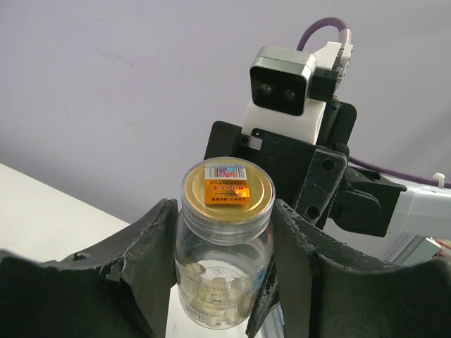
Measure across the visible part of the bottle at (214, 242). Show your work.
True size ≈ 4.4 cm
Opposite edges: (176, 239), (272, 247)
Size in the image = √((272 − 176)² + (247 − 239)²) = 96 px
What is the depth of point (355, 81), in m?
0.543
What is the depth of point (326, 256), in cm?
7.4
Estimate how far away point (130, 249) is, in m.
0.080
